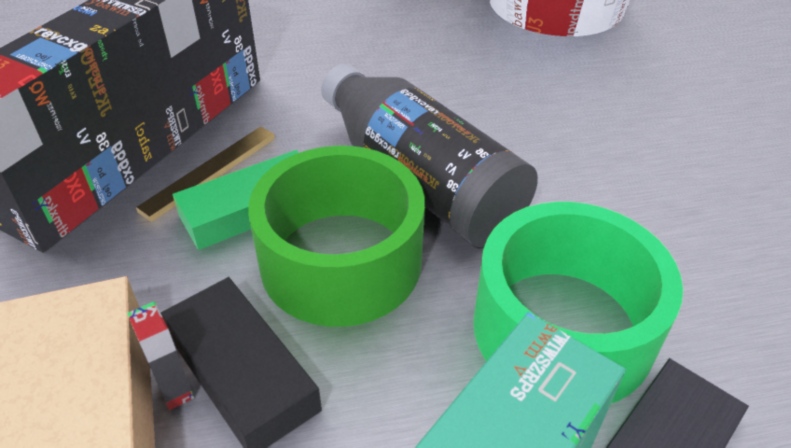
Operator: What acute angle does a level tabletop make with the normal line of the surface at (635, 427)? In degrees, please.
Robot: 90
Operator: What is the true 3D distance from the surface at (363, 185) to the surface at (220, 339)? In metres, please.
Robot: 0.125
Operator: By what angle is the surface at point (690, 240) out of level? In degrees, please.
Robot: 0
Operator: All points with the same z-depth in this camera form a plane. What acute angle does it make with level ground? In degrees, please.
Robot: 45
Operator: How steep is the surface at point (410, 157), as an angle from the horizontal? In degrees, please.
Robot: 59
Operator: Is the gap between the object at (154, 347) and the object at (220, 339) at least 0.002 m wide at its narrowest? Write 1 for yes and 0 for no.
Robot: 1
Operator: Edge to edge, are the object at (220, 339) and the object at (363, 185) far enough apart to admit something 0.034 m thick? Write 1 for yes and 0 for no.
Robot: 0
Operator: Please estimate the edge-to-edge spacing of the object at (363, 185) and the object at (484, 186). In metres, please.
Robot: 0.008
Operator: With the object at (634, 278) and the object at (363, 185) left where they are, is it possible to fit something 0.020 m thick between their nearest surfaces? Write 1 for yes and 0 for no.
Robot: 1
